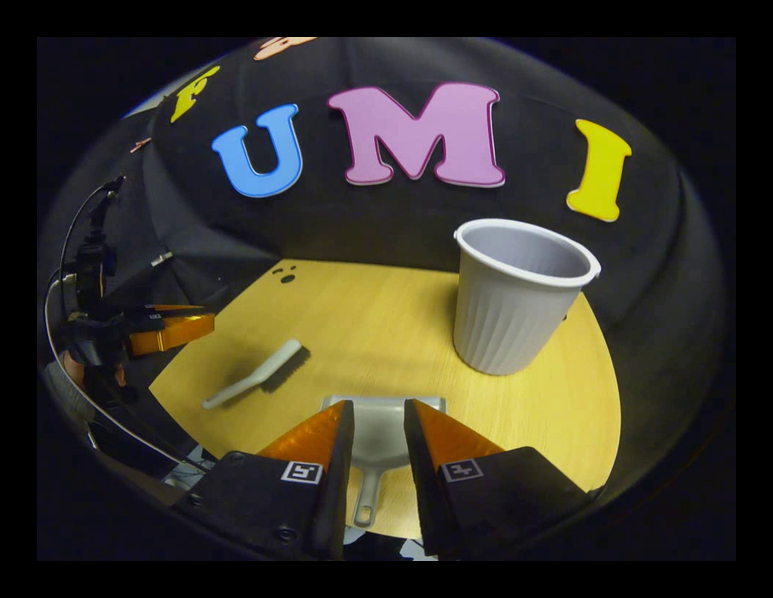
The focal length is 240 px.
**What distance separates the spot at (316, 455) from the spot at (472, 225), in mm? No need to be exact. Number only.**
374

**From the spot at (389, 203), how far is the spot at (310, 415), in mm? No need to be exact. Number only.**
532

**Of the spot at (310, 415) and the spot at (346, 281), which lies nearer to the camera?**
spot at (310, 415)

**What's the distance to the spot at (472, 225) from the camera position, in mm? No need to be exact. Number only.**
338

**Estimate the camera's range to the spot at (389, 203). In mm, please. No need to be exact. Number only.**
520

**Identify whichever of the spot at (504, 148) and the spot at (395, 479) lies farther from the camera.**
spot at (504, 148)

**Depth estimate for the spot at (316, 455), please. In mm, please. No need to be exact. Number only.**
78

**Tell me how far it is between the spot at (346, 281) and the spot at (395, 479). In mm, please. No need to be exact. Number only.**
570

